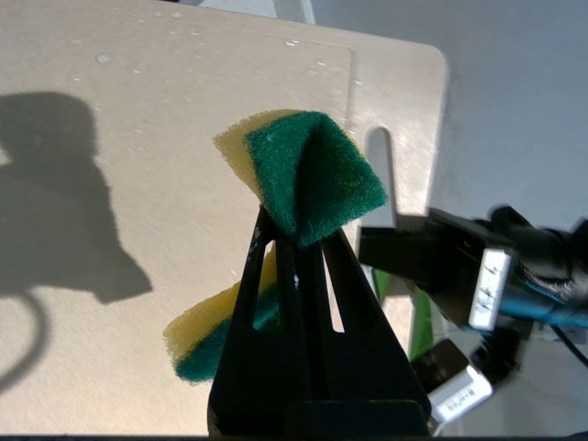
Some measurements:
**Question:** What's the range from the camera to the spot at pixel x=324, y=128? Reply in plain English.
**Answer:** From where the picture was taken, the spot at pixel x=324, y=128 is about 0.103 m away.

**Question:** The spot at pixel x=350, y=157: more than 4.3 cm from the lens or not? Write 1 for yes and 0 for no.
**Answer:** 1

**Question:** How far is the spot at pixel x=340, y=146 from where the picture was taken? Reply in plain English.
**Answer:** The distance from the camera to the spot at pixel x=340, y=146 is 0.100 m.

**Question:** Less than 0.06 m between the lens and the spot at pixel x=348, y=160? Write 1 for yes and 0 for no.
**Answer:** 0

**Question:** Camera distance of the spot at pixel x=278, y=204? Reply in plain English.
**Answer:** Relative to the camera, the spot at pixel x=278, y=204 sits at a depth of 0.098 m.

